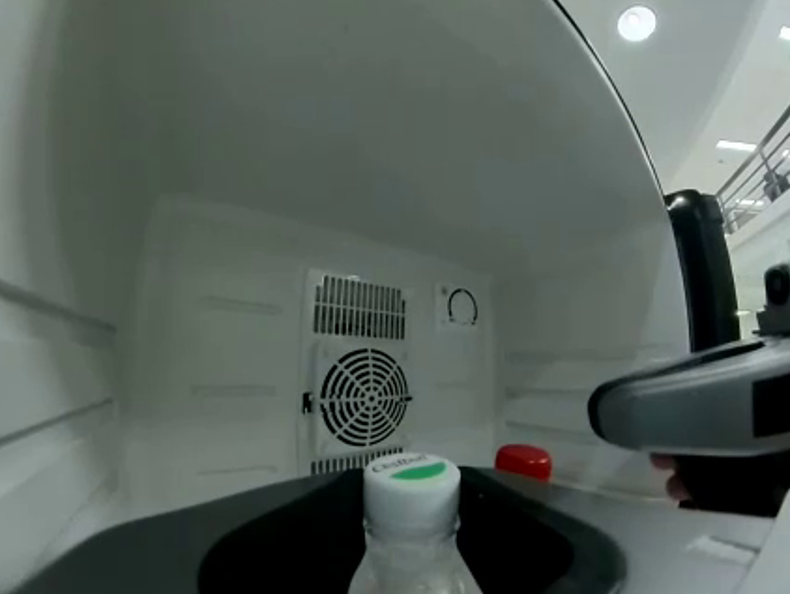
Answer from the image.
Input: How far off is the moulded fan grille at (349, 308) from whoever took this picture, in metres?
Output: 0.224 m
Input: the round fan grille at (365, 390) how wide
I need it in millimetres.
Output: 77 mm
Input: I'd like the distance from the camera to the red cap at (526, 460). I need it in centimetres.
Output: 13.6 cm
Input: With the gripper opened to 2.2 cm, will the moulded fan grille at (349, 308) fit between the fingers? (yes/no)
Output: no
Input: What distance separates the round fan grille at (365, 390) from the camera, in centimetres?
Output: 21.8 cm
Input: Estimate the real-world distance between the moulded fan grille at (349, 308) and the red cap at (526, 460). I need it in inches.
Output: 6.5 in
